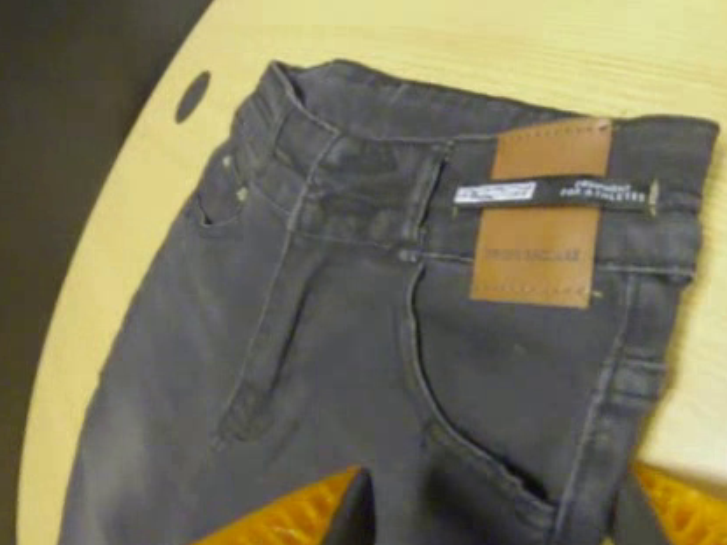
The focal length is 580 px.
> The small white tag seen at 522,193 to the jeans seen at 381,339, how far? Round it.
~3 inches.
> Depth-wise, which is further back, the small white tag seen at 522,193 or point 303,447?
Point 303,447.
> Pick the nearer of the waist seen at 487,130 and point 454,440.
Point 454,440.
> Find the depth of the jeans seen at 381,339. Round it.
~8 inches.
